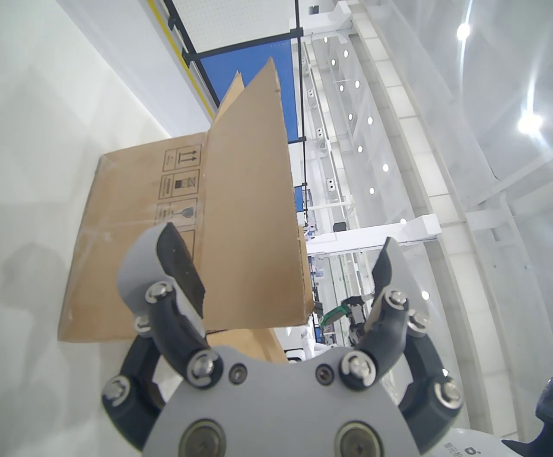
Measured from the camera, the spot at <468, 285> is 3.95 m away.
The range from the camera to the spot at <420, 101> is 4.59 m.
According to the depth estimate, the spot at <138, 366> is 0.07 m from the camera.
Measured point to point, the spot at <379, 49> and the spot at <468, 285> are 6.16 m apart.
